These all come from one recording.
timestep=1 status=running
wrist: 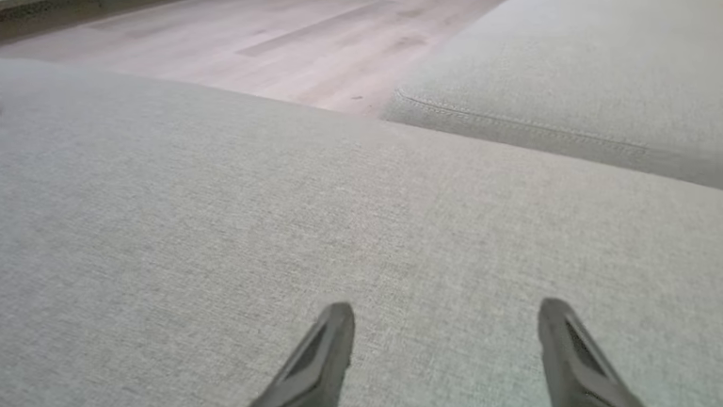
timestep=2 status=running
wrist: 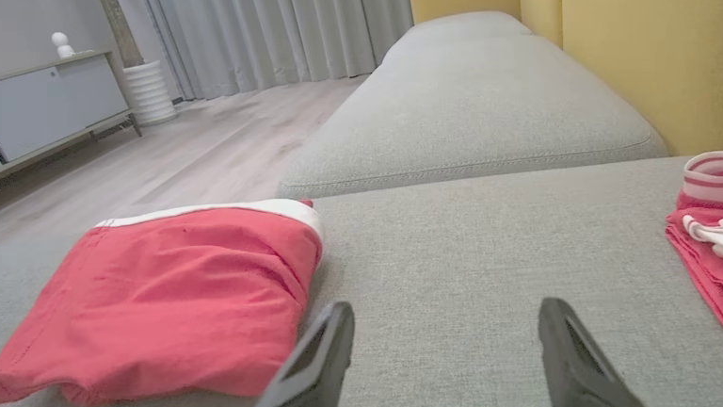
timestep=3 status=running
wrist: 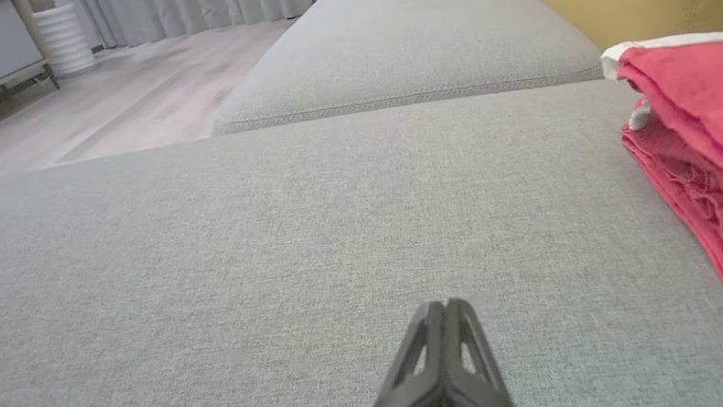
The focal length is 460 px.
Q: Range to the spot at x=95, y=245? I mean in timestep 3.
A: 0.294 m
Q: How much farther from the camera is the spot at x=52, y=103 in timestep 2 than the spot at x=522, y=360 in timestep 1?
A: 2.428 m
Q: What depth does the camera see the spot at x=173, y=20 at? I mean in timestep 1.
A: 2.237 m
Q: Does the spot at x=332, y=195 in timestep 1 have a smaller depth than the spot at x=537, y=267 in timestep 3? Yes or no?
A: no
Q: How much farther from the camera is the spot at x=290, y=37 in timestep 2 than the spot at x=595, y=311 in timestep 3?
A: 3.654 m
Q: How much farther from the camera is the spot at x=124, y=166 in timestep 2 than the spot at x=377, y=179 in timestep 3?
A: 2.227 m
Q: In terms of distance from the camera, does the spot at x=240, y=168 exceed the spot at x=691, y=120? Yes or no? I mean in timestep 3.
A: yes
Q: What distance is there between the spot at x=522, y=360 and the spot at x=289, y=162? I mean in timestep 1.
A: 0.180 m
